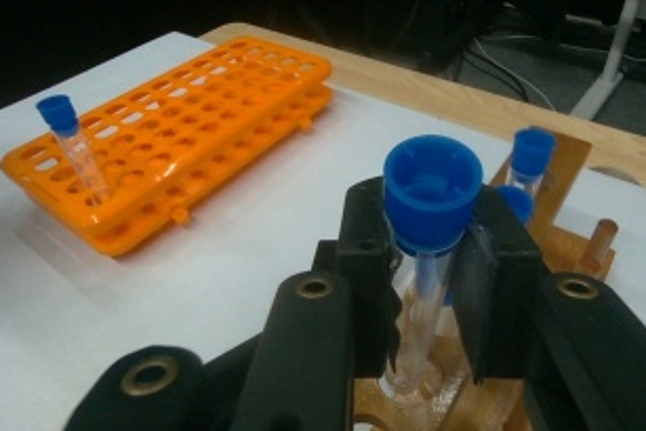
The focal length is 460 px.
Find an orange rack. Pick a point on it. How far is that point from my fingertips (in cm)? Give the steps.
Where the fingertips would meet: at (409, 219), depth ≈ 11.2 cm
Orange rack: at (179, 133), depth ≈ 34.0 cm
Forward = object depth - fingertip depth = 34.0 - 11.2 = 22.8 cm
Right of the fingertips ≈ -15.3 cm
Down from the fingertips ≈ -5.1 cm
Straight-line distance = √(forward² + right² + down²) = √(22.8² + (-15.3)² + (-5.1)²) = 27.9 cm
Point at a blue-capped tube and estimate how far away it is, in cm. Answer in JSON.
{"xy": [432, 167], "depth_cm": 8.4}
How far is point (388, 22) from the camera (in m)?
1.56
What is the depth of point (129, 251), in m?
0.32
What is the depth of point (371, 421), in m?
0.15
